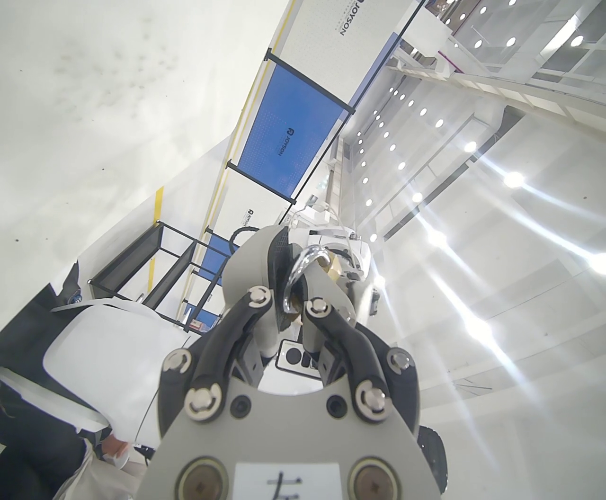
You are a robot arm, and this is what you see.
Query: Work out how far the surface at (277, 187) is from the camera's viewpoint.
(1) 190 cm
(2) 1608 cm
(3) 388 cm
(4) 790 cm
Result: (3) 388 cm
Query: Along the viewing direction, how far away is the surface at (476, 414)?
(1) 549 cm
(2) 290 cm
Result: (1) 549 cm
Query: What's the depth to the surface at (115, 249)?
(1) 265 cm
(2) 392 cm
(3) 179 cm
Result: (3) 179 cm
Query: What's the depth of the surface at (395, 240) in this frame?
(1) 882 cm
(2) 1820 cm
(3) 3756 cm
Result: (1) 882 cm
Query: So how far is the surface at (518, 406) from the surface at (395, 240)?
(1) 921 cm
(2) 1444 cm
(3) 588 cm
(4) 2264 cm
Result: (3) 588 cm
